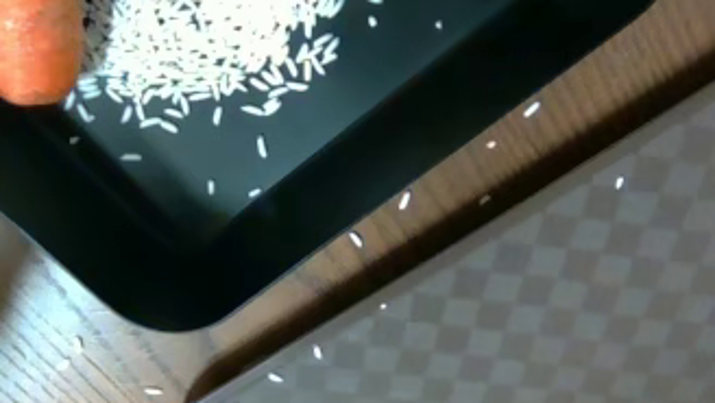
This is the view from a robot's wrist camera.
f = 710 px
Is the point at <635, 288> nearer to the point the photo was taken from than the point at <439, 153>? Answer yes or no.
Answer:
No.
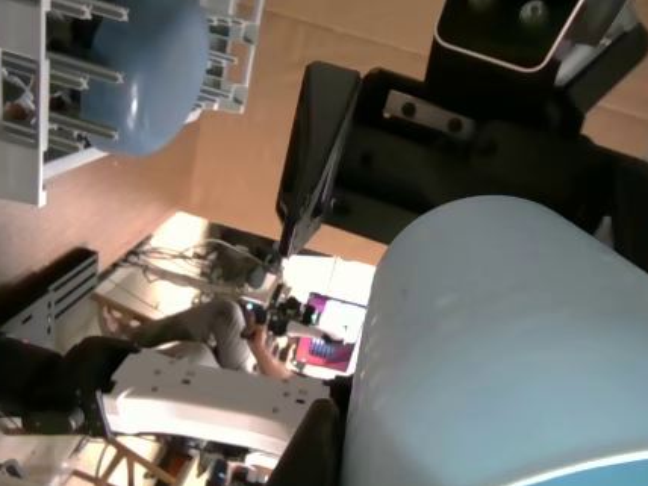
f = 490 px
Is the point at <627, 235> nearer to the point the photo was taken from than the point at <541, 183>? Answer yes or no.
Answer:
Yes.
